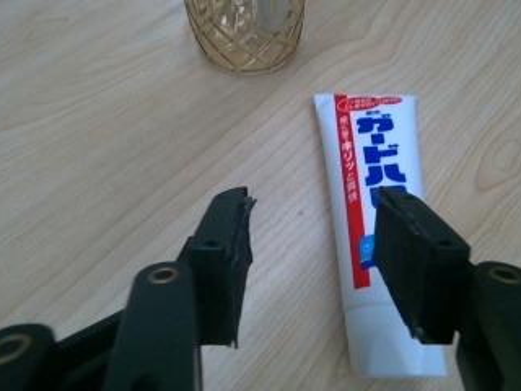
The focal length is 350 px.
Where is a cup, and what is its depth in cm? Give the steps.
Pixel: (246, 30)
Opposite edges: (196, 37), (298, 37)
Size in pixels = 298 - 196 = 102 px
Real size ≈ 6.3 cm
Distance from the camera = focal length × real size / size in pixels = 350 × 6.3 / 102 = 21.6 cm
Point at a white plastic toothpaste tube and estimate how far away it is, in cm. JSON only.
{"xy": [367, 123], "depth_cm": 18.9}
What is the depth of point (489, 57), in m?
0.237
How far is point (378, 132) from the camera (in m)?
0.185
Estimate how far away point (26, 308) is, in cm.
17.1
